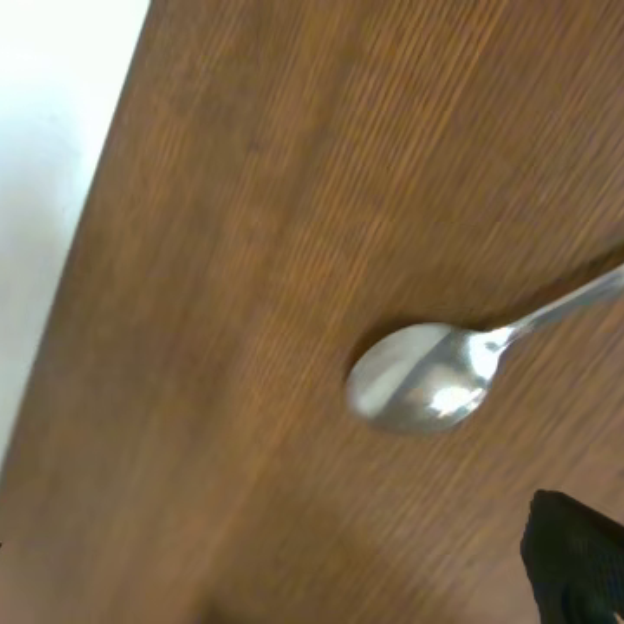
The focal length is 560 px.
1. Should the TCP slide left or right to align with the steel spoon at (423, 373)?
right
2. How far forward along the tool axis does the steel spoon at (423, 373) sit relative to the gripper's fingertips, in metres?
approx. 0.121 m
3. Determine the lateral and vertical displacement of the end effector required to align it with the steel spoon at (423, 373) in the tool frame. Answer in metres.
0.068 m right and 0.044 m down
